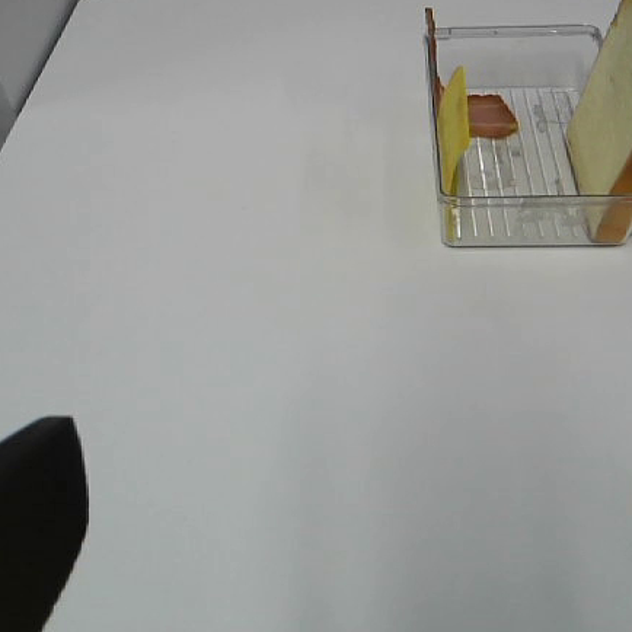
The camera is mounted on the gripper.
Q: Euclidean distance, fingertips → the bread at x=621, y=130? Reply in plain English.
A: From the fingertips, the distance to the bread at x=621, y=130 comes to 37.1 centimeters.
